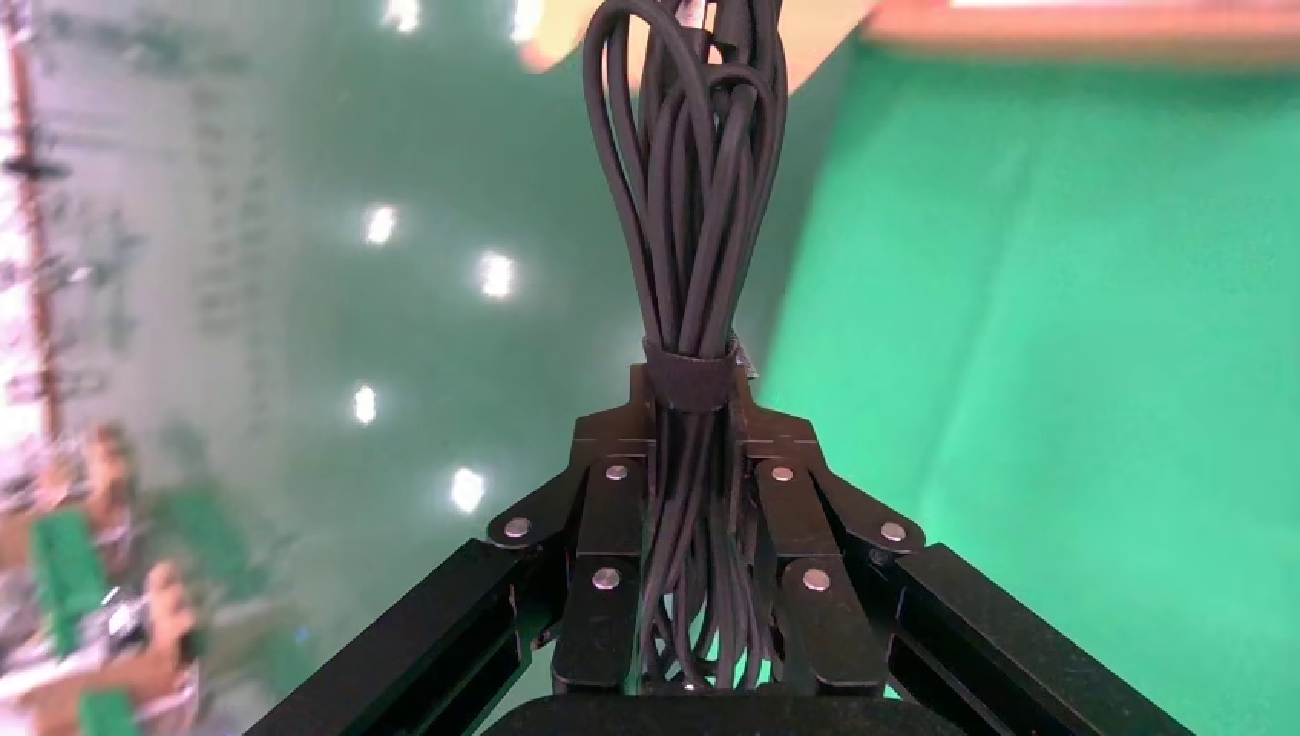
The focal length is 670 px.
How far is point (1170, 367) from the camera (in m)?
0.288
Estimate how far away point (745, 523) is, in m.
0.133
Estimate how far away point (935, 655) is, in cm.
9.7
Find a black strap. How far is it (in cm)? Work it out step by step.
Pixel: (692, 382)
Endpoints: (649, 376), (735, 376)
Span in pixels = 735 - 649 = 86 px
Physical span ~ 1.9 cm
Distance from the camera = focal length * physical span / span in pixels = 670 * 1.9 / 86 = 14.8 cm
